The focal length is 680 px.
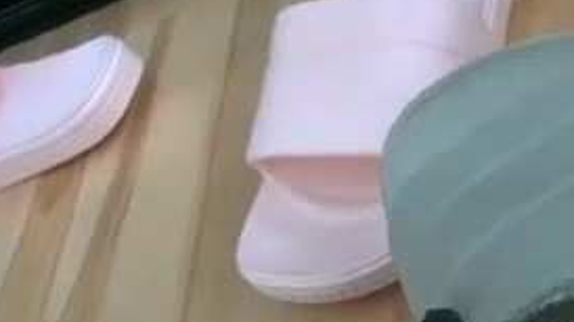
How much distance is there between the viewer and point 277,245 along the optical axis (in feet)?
0.949

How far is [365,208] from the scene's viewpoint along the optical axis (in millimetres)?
280

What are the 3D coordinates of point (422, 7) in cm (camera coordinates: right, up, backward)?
(5.6, 6.3, -28.1)

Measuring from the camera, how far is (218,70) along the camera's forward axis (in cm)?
44.0

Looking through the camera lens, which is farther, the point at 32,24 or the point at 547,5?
the point at 32,24

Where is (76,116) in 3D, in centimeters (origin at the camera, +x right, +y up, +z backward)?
(-12.2, 2.6, -44.3)

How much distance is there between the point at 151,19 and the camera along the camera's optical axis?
1.713ft

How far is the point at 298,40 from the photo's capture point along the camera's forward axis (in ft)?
0.994

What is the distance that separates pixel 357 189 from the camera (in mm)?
282

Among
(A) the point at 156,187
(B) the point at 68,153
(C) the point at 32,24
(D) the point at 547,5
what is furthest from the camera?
(C) the point at 32,24

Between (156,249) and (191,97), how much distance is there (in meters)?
0.107

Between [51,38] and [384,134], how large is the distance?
39.8 cm

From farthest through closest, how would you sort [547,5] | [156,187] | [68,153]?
[68,153] → [156,187] → [547,5]

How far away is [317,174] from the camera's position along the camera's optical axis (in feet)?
0.943

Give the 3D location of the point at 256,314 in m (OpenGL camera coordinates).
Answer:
(-0.013, -0.069, -0.310)

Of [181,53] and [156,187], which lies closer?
[156,187]

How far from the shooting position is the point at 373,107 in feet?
0.891

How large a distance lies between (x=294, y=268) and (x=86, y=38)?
342mm

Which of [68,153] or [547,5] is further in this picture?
[68,153]

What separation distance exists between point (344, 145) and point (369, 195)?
0.024m

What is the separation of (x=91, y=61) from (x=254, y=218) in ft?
0.684

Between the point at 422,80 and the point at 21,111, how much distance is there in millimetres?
309

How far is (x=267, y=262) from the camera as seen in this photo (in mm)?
286
